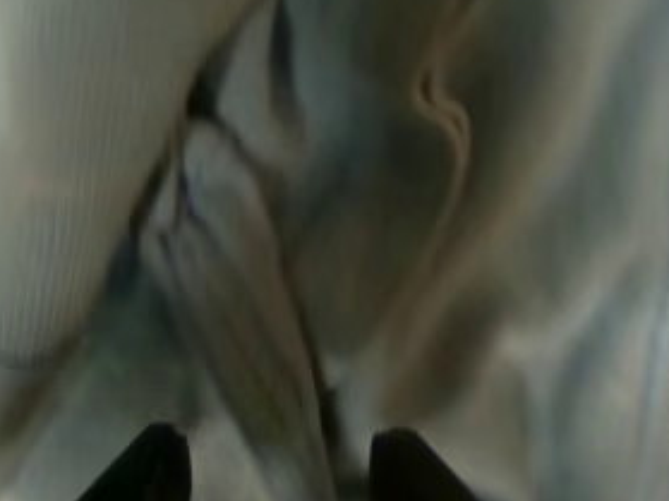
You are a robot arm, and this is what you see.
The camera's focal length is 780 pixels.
[request] Please report the distance between the lens and the spot at (617, 423). Roughly is fine. Write numbers in words.
[reply] one hundred twenty-two millimetres
[request] What's the camera's distance to the spot at (490, 37)? Roughly is fine. Write numbers in words.
[reply] one hundred three millimetres
[request] I want to know how far the spot at (315, 399) is from the camera. Roughly is fine. Write numbers in words.
[reply] one hundred seventeen millimetres
[request] Please report the distance between the lens and the spot at (56, 73). Roughly is fine. Write numbers in words.
[reply] one hundred three millimetres
[request] the depth at the spot at (593, 128)? Roughly is fine. Write numbers in words.
[reply] one hundred eight millimetres
[request] I'd like to know the distance between the spot at (315, 399) and the spot at (56, 73). Roughly is fine. Write numbers in words.
[reply] sixty millimetres
[request] How far does the camera sit from the spot at (348, 173)? Roughly is fine. Write numbers in words.
[reply] one hundred seven millimetres
